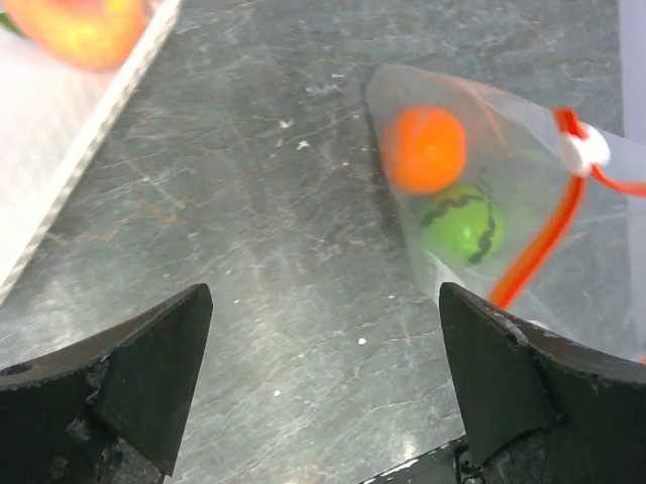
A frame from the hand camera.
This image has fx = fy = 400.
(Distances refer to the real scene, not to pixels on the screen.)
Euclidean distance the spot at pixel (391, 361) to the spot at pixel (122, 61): 0.359 metres
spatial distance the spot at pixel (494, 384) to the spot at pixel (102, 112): 0.244 metres
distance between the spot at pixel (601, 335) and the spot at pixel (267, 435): 0.493 metres
